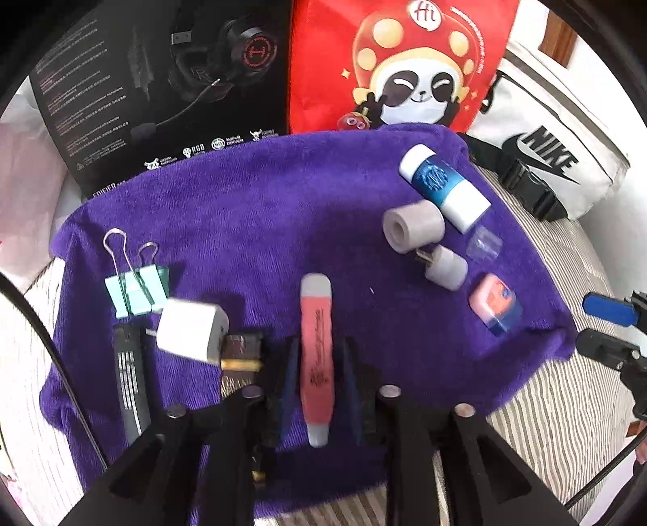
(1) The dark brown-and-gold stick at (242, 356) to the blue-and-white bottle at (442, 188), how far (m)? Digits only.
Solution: 0.174
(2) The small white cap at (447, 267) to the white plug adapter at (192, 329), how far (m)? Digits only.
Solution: 0.143
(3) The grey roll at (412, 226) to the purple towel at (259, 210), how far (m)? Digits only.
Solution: 0.102
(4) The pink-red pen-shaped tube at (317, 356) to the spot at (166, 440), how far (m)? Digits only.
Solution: 0.078
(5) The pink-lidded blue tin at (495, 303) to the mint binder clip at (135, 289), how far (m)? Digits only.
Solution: 0.221
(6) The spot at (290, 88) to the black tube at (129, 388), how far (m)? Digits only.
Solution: 0.238
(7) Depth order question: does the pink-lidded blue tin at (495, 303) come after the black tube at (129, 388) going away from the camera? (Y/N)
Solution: Y
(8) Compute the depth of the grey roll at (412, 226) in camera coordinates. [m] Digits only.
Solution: 0.138
